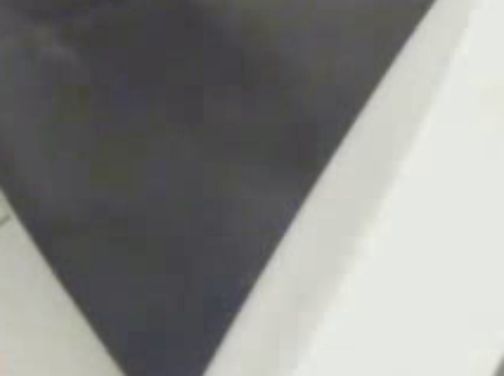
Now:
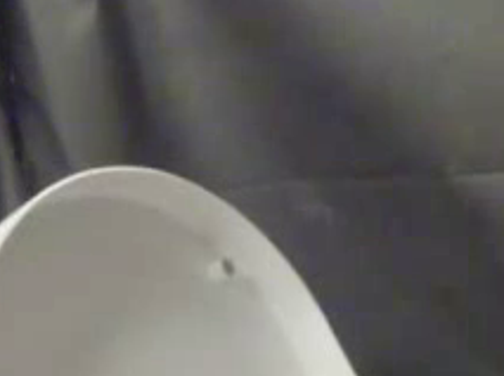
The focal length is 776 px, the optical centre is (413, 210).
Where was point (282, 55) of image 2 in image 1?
out of view
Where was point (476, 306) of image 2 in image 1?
[234, 123]
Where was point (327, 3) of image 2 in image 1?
out of view
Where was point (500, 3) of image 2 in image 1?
out of view
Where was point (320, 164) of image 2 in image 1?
[52, 7]
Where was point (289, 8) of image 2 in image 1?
out of view
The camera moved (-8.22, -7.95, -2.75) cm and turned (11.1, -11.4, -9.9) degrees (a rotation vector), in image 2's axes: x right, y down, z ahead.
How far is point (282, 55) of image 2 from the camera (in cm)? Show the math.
In image 1: out of view, so can't triangulate
Depth ~ 80.1 cm
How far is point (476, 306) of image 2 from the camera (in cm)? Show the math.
In image 1: (234, 123)
Lens distortion: too large to triangulate
Depth ~ 78.8 cm
